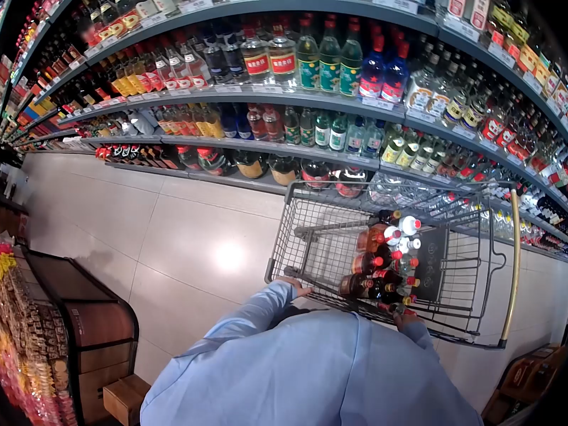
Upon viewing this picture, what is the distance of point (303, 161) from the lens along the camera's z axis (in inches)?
44.64

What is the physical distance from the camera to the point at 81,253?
4.609 feet

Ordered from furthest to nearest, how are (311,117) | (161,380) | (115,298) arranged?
(115,298)
(311,117)
(161,380)

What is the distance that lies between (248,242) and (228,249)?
14.2cm

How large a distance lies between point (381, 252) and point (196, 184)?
4.297 feet

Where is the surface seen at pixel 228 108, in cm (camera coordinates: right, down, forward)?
(-22.7, -44.5, 83.5)

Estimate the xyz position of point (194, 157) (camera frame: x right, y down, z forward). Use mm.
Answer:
(-566, -354, 1277)

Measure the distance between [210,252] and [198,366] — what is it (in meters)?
1.311

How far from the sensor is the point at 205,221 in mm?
1439

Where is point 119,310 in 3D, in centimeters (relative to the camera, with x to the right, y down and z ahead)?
(-117.9, 72.7, 114.1)

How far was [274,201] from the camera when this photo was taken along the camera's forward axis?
1.445 metres

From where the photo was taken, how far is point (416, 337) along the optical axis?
409 millimetres

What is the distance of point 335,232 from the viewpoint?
94.8 cm

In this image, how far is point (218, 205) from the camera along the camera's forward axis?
146.0 cm

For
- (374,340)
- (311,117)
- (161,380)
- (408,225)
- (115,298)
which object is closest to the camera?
(161,380)

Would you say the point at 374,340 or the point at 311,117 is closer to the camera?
the point at 374,340

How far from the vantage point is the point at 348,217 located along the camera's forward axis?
36.70 inches

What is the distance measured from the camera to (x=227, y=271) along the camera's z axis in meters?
1.373

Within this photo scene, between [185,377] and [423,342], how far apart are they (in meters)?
0.521

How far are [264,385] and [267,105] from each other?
34.79 inches

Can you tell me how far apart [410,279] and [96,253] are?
221.8 cm

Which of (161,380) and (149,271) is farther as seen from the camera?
(149,271)
